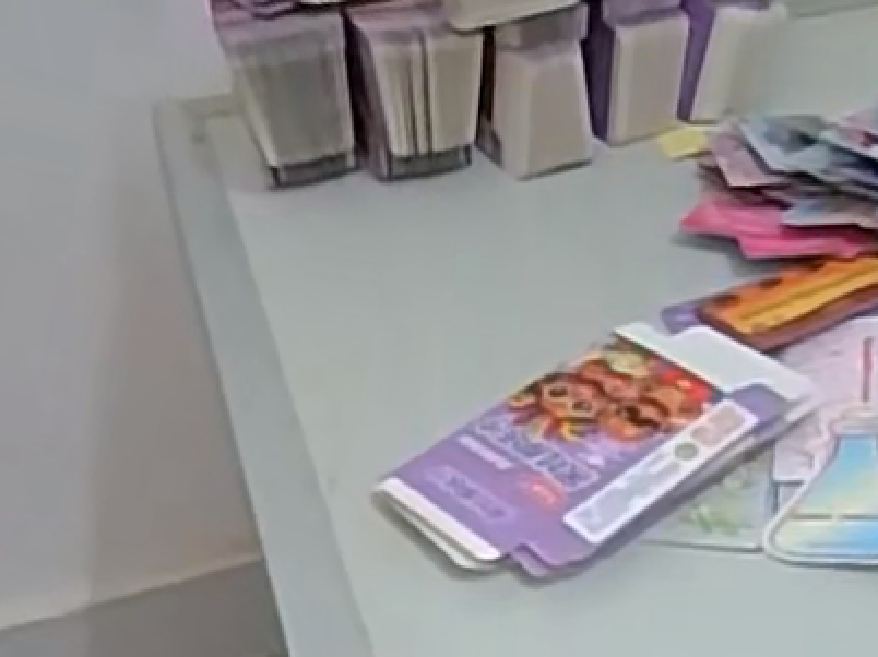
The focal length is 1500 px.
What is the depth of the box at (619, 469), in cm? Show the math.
Edge pixels: (437, 552), (755, 350)
Real size ≈ 14.0 cm
Size in pixels = sqrt((755 - 437)^2 + (552 - 350)^2) = 377 px
Depth = focal length * real size / size in pixels = 1500 * 14.0 / 377 = 55.7 cm
